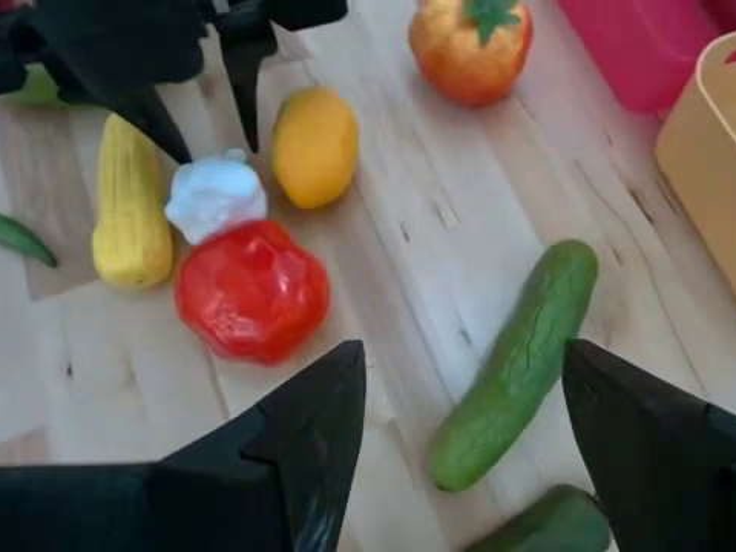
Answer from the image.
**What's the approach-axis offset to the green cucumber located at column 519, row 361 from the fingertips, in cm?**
13.7 cm

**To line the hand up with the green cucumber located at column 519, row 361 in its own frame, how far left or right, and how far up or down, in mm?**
right by 42 mm and down by 78 mm

